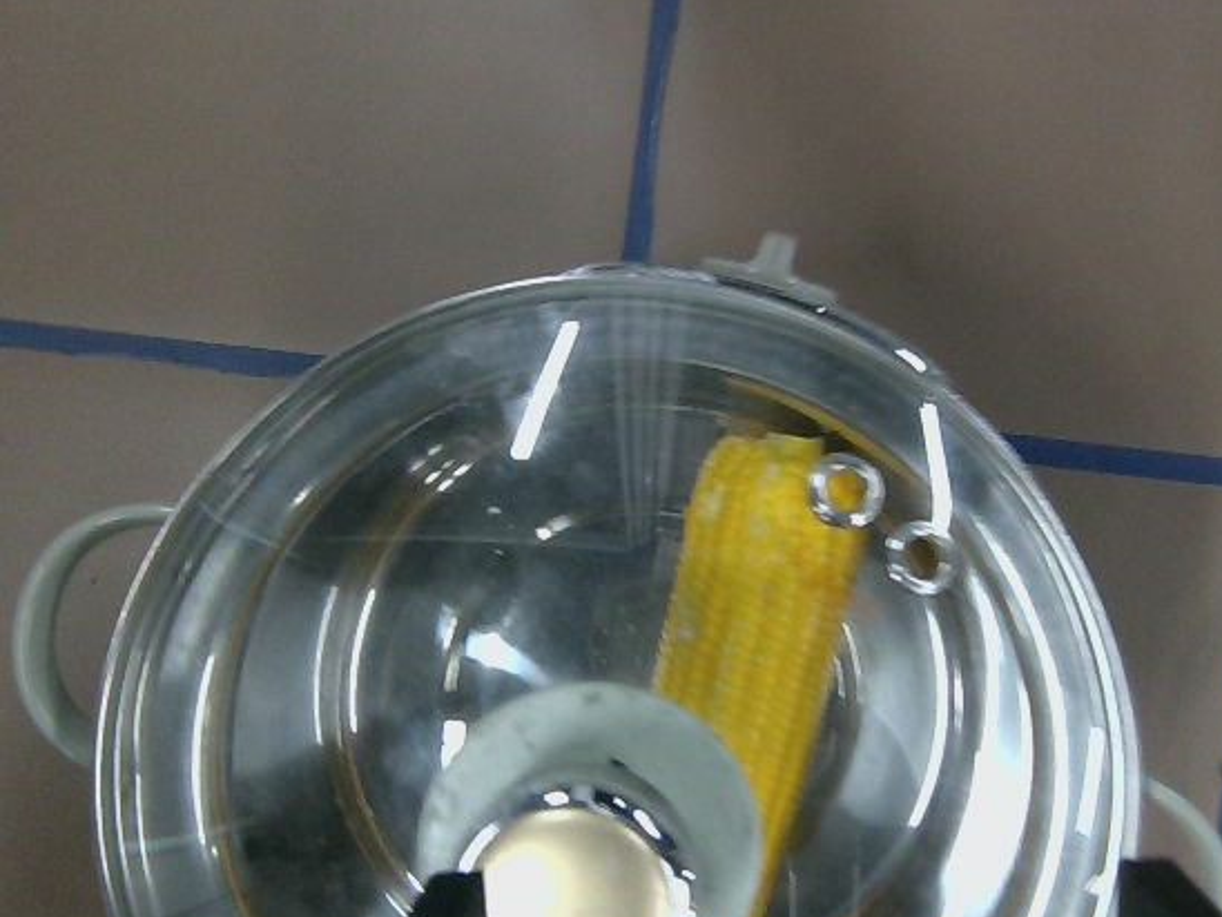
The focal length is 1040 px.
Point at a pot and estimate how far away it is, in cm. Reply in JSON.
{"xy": [393, 657], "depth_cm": 31.4}
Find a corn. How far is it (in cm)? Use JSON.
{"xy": [765, 570], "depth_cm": 27.6}
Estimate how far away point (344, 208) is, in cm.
35.9
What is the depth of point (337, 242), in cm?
36.0
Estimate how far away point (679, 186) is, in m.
0.357
